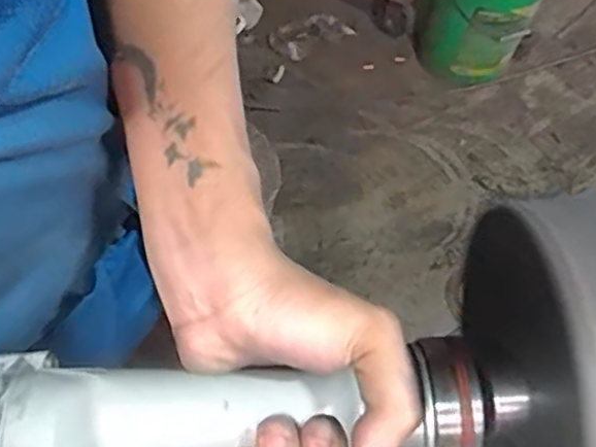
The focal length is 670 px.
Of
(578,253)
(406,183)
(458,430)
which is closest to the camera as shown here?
(578,253)

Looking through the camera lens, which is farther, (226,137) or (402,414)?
(226,137)

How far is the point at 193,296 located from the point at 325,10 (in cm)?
210.4

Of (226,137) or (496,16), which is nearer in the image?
(226,137)

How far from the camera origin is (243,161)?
30.8cm

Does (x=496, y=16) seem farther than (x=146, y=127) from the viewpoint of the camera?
Yes

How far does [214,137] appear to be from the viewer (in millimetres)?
307

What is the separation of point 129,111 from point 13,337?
0.449 ft

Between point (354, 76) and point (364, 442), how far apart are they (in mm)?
1984

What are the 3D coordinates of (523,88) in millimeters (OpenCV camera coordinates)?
(659, -396, 2203)

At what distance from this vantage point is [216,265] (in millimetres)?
287

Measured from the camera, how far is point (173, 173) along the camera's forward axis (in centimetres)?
30.5

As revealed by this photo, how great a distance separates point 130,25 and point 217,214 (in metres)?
0.103

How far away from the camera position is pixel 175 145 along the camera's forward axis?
308mm

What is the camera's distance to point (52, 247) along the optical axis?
1.045 feet

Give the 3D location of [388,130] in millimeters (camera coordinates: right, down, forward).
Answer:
(248, -261, 2036)

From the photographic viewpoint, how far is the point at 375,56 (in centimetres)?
222.2

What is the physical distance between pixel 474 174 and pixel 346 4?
0.741m

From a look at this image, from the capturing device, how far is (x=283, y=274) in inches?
11.29

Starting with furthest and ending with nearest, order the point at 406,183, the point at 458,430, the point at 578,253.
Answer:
the point at 406,183, the point at 458,430, the point at 578,253

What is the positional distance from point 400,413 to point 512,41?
1975 mm

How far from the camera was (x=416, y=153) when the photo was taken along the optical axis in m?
1.956

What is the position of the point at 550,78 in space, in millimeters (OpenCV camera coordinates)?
(743, -425, 2231)
